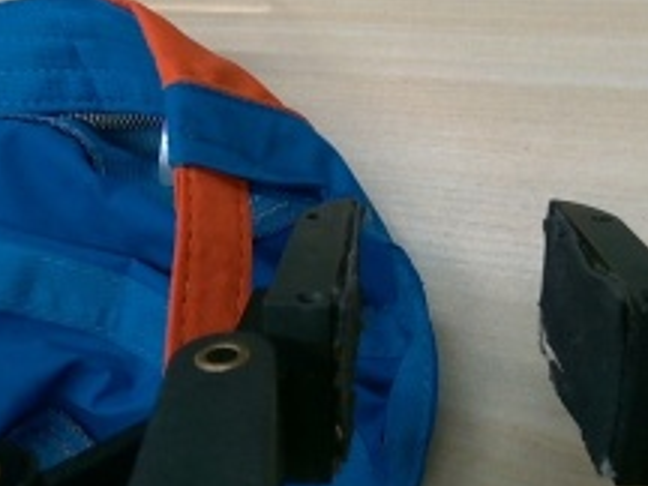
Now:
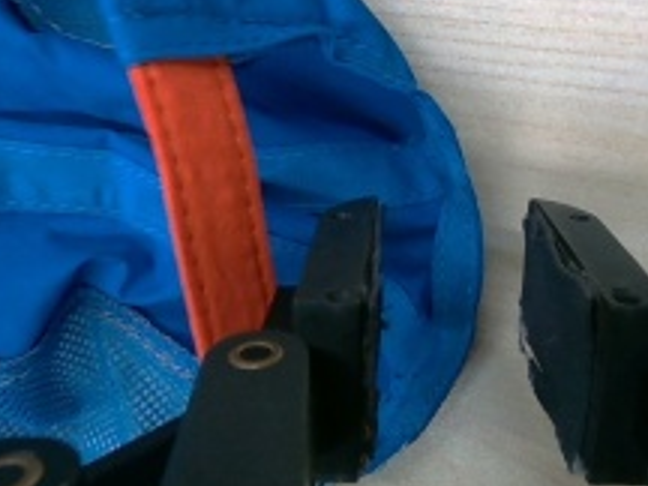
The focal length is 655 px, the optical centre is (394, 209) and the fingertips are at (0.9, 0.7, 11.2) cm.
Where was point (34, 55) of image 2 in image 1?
[93, 191]
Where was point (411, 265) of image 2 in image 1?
[370, 408]
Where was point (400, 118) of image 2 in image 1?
[375, 284]
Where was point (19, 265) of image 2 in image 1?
[9, 364]
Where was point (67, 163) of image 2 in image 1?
[88, 280]
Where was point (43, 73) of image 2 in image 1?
[93, 208]
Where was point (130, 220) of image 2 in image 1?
[124, 342]
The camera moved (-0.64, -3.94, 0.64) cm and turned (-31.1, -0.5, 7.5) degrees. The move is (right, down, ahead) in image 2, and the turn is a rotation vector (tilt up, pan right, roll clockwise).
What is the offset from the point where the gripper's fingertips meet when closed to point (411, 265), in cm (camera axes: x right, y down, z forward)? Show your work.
Match in image 1: (370, 408)
Lens distortion: small
Without the rotation = (370, 408) rotated by (31.1, 0.5, -7.5) degrees = (378, 45)
Parallax in y = 45 - 265 = -220 px
Pixels from centre = 45 - 209 = -164 px
Depth = (focal length * move down - pixels from centre * move ahead) / parallax = (655 * (-3.94) - (-164) * 0.64) / (-220) = (-2580.7 - (-104.96)) / (-220) = -2475.74 / (-220) = 11.3 cm
Right of the camera = (x - centre x) * depth / focal length = (411 - 394) * 11.3 / 655 = 0.3 cm
Down from the camera = (y - centre y) * depth / focal length = (265 - 209) * 11.3 / 655 = 1.0 cm
From the fingertips = (right, down, depth) - fingertips = (0.3, 1.0, 11.3) - (0.9, 0.7, 11.2) = (-0.6, 0.3, 0.1) cm
Would closing now pinch that exact spot? yes
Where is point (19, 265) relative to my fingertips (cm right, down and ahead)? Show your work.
Match in image 1: (9, 364)
Lens distortion: small
Without the rotation = (9, 364) rotated by (31.1, 0.5, -7.5) degrees = (16, 50)
Parallax in y = 50 - 265 = -215 px
Pixels from centre = 50 - 209 = -159 px
Depth = (focal length * move down - pixels from centre * move ahead) / parallax = (655 * (-3.94) - (-159) * 0.64) / (-215) = (-2580.7 - (-101.76)) / (-215) = -2478.94 / (-215) = 11.5 cm
Right of the camera = (x - centre x) * depth / focal length = (19 - 394) * 11.5 / 655 = -6.6 cm
Down from the camera = (y - centre y) * depth / focal length = (265 - 209) * 11.5 / 655 = 1.0 cm
From the fingertips = (right, down, depth) - fingertips = (-6.6, 1.0, 11.5) - (0.9, 0.7, 11.2) = (-7.5, 0.3, 0.3) cm
Would closing now pinch that exact spot? no
